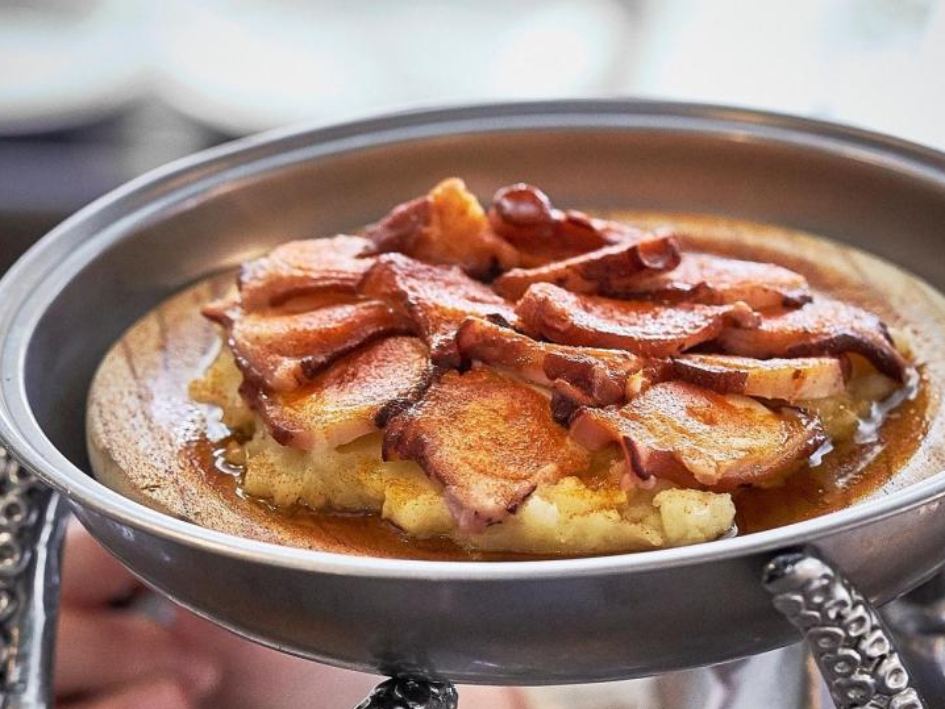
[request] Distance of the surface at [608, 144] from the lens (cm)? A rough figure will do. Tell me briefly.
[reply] The surface at [608, 144] lies at roughly 54 centimetres from the camera.
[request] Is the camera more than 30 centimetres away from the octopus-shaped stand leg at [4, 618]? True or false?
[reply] true
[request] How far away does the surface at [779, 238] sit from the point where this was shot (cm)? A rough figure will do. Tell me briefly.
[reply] Seen from the camera, the surface at [779, 238] lies at a depth of 51 centimetres.
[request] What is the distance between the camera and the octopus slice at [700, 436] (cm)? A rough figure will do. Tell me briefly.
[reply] The distance from the camera to the octopus slice at [700, 436] is 41 centimetres.
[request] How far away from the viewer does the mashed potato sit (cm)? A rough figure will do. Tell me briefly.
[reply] The mashed potato has a depth from the camera of 41 centimetres.
